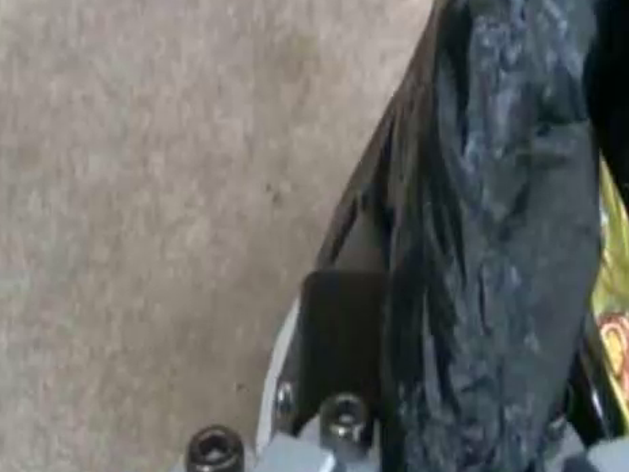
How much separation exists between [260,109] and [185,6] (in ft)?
0.197

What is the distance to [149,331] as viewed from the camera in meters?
0.325

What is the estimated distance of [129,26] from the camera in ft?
1.179

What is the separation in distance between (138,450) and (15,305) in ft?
0.248

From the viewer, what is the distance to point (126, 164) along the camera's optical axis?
0.341m

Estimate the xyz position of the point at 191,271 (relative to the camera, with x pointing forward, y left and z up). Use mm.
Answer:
(338, 62, -14)

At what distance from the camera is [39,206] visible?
0.323m

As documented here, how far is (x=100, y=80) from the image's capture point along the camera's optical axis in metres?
0.347

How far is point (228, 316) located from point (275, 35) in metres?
0.129

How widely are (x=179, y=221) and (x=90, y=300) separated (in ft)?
0.174

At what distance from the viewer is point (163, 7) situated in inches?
14.51

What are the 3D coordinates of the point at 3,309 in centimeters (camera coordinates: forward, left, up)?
(30.7, 14.2, -2.6)

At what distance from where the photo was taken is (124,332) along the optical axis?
321 millimetres

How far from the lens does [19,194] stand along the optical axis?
0.321 metres

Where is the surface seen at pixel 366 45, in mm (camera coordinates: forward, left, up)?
(406, -32, 87)

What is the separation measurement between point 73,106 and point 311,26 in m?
0.140

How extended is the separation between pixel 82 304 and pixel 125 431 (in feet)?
0.164

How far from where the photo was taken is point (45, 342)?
12.15 inches
